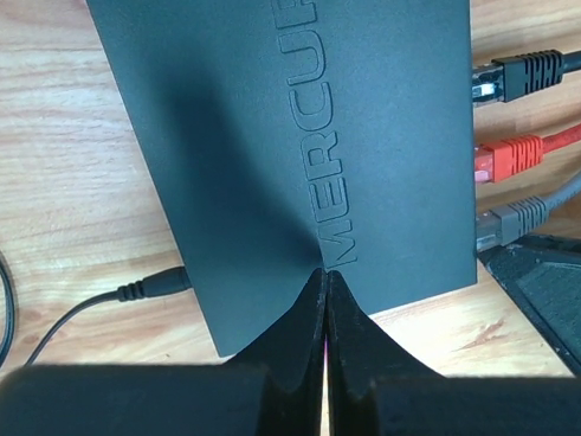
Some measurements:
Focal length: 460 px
- Is distance camera to the surface at <227, 62> smaller than 60 mm? (yes/no)
= no
- Is distance camera to the surface at <201, 30> smaller than 64 mm? (yes/no)
= no
- Is distance camera to the surface at <234, 290> smaller than 400 mm? (yes/no)
= yes
- Is distance camera to the surface at <65, 202> smaller than 300 mm? (yes/no)
= yes
- Is distance camera to the surface at <327, 184> smaller than 200 mm? (yes/no)
= yes
- Is distance camera to the surface at <393, 324> smaller than 300 mm? (yes/no)
= yes
- Please report the distance between the lens and the surface at <31, 342>. Use mm.
= 179
